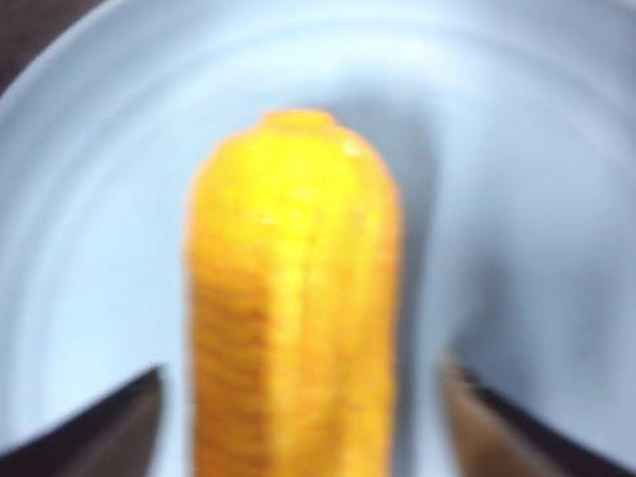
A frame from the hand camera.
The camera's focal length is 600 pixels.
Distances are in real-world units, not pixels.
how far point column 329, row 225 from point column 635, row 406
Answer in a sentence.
The distance from point column 329, row 225 to point column 635, row 406 is 3.1 inches.
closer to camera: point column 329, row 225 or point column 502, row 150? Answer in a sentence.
Of point column 329, row 225 and point column 502, row 150, the one in front from the camera's view is point column 329, row 225.
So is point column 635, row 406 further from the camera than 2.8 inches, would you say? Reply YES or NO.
YES
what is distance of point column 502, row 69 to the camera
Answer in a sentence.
The depth of point column 502, row 69 is 5.3 inches.
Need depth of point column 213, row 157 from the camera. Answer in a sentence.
Point column 213, row 157 appears at a camera distance of 4.9 inches.
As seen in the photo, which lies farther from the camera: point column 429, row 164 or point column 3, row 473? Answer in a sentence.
Of point column 429, row 164 and point column 3, row 473, the one sitting further away is point column 429, row 164.
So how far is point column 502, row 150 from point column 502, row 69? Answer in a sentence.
A string stretched from point column 502, row 150 to point column 502, row 69 would measure 0.7 inches.
